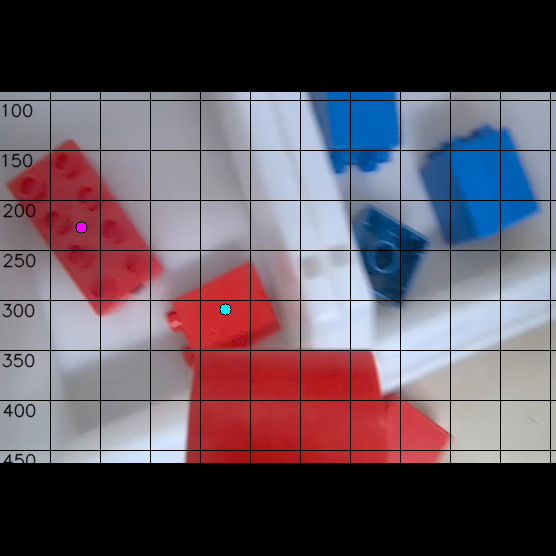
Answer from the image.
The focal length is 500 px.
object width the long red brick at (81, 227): 3.2 cm
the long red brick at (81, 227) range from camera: 20.5 cm
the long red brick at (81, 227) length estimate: 6.4 cm
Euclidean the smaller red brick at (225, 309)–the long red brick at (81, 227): 6.6 cm
